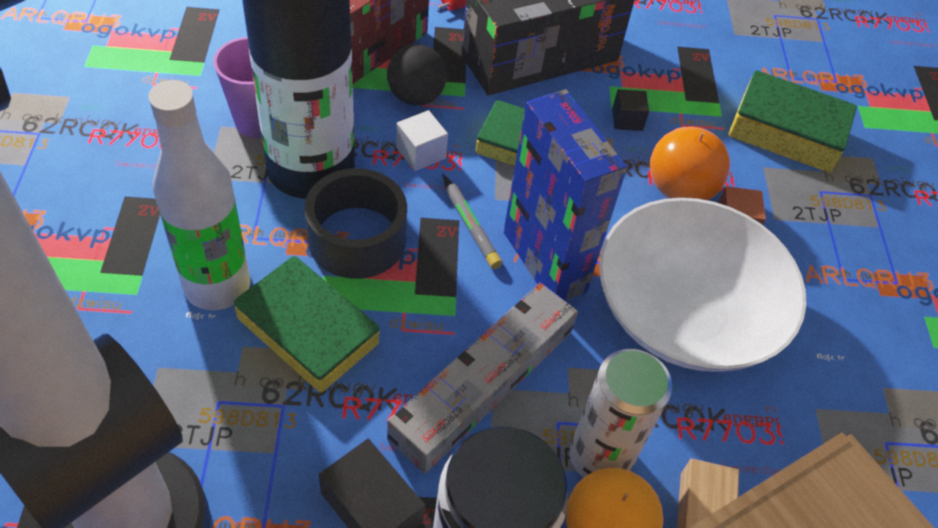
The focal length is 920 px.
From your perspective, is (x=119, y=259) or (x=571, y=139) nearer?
(x=571, y=139)

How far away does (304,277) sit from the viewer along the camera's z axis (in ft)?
2.68

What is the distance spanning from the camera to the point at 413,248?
878mm

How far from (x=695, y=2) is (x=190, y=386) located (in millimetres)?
756

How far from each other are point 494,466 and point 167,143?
0.33 m

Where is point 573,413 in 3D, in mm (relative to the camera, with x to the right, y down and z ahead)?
(89, 127, 789)

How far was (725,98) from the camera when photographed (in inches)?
40.83

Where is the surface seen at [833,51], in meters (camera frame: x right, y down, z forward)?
(0.434, -0.253, 1.101)

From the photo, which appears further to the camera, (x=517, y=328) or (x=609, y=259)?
(x=609, y=259)

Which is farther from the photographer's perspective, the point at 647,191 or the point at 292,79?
the point at 647,191

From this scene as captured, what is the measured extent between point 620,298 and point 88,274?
481 millimetres

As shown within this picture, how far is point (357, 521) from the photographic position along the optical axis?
2.227 ft

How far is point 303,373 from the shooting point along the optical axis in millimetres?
778

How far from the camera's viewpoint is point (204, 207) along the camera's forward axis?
712 millimetres

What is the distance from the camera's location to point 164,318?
81.2cm

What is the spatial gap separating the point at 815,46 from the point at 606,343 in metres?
0.52

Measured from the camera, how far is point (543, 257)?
2.728ft
